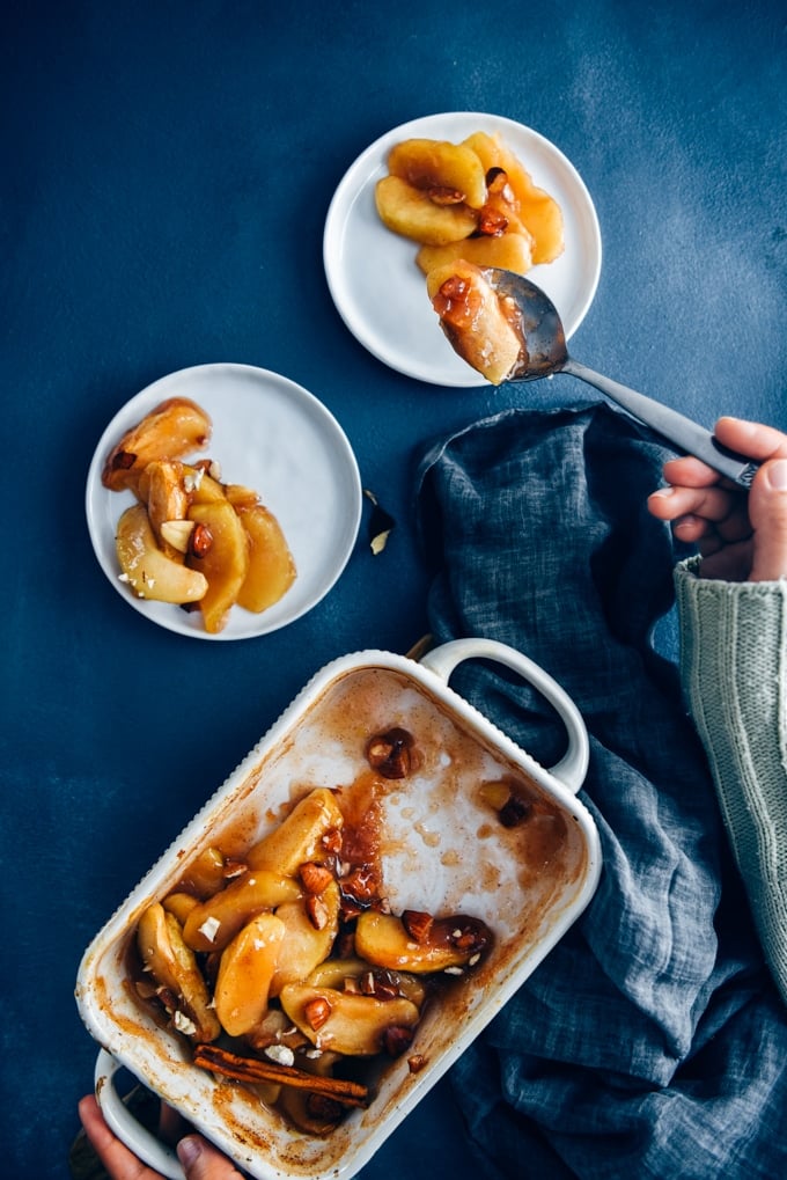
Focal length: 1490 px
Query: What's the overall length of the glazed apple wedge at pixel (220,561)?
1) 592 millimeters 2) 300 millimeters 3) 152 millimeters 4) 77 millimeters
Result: 4
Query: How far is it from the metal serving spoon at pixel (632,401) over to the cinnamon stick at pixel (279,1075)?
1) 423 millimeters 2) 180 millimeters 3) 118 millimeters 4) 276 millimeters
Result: 1
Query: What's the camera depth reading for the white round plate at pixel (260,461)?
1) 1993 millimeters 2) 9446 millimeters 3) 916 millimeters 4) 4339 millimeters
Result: 3
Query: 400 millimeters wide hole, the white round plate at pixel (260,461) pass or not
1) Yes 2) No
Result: 1
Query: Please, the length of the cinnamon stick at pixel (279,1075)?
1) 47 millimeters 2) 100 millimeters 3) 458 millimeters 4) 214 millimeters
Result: 2
